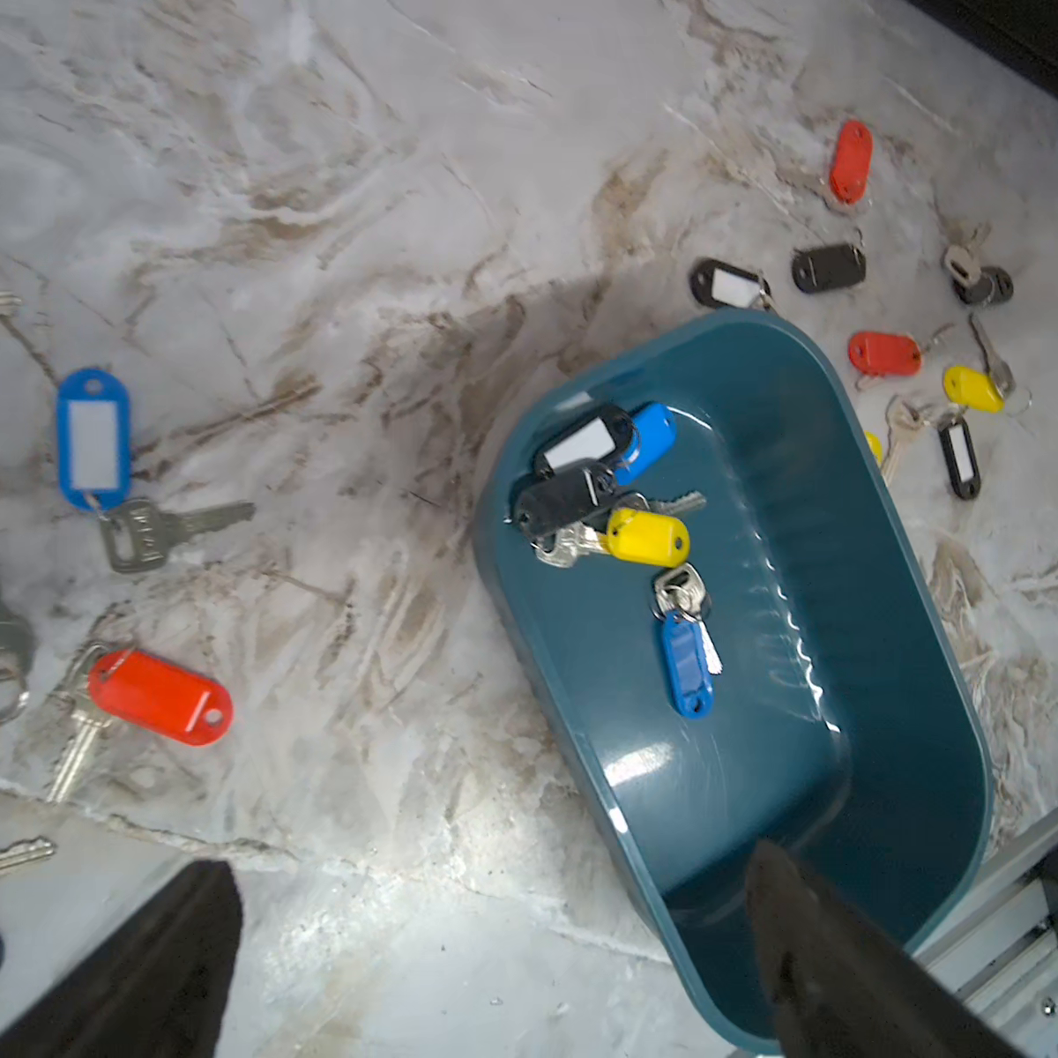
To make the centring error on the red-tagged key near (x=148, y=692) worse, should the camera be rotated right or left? Right.
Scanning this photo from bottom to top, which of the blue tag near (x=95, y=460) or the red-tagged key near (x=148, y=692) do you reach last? The blue tag.
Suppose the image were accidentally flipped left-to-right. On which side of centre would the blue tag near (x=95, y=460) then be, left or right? Right.
